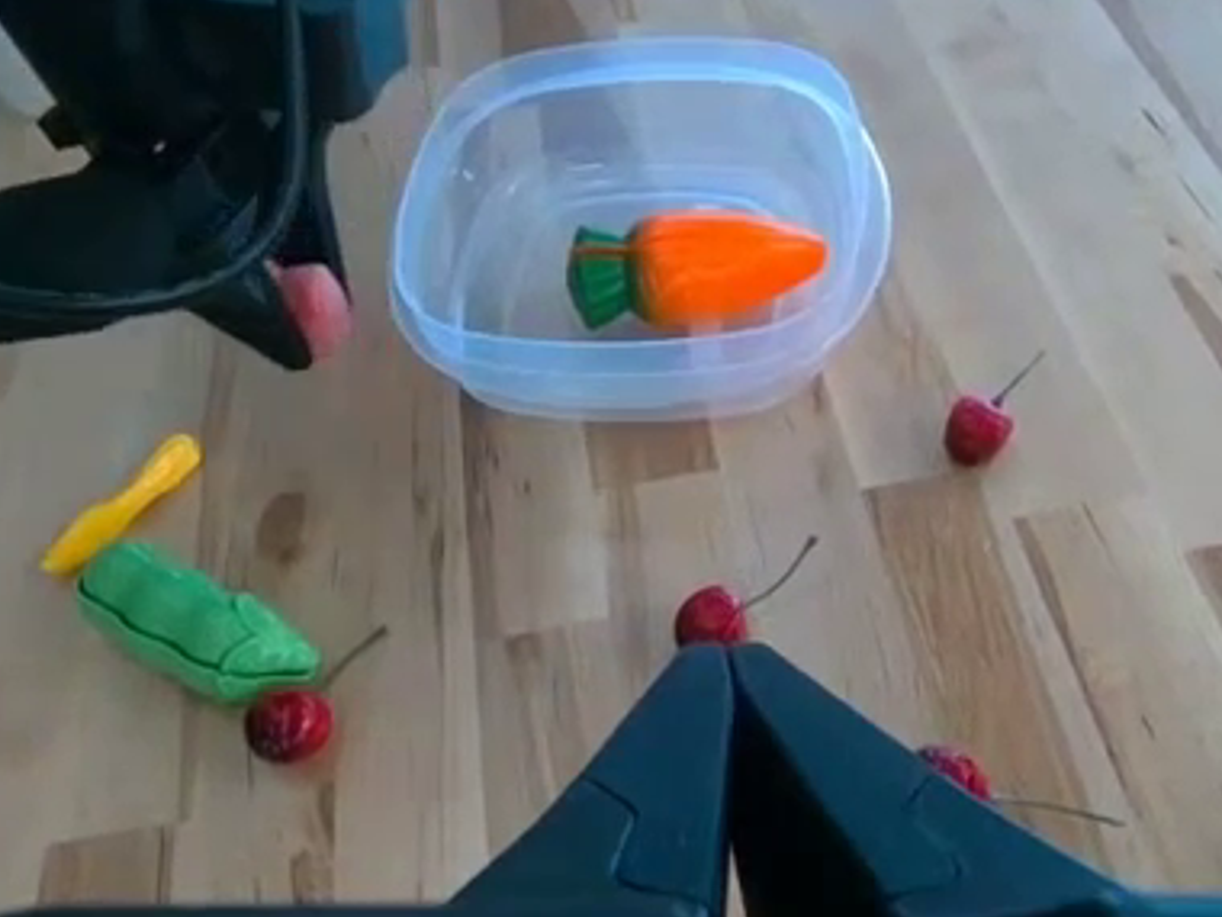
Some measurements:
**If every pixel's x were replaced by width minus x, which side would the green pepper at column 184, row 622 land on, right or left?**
right

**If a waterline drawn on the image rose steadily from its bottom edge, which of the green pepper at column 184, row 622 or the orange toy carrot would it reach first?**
the green pepper

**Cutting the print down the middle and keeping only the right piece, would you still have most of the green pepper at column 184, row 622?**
no

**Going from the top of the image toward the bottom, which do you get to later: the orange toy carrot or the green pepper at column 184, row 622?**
the green pepper

